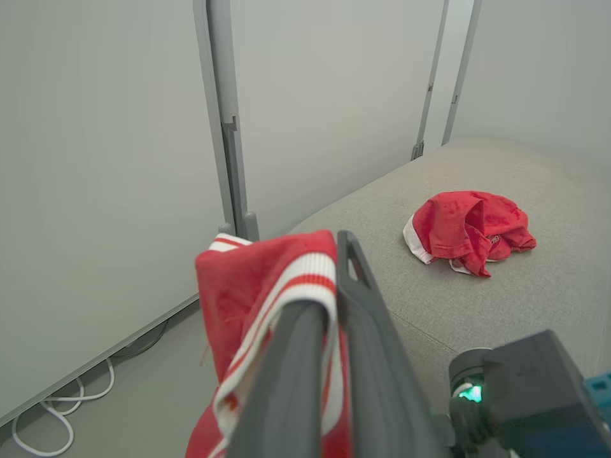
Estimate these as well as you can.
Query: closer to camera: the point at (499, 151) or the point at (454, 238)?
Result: the point at (454, 238)
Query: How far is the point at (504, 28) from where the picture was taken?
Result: approx. 1.078 m
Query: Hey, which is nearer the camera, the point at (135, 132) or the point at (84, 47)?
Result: the point at (84, 47)
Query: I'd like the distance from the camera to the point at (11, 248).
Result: approx. 0.529 m
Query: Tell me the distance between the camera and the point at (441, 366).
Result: approx. 0.394 m
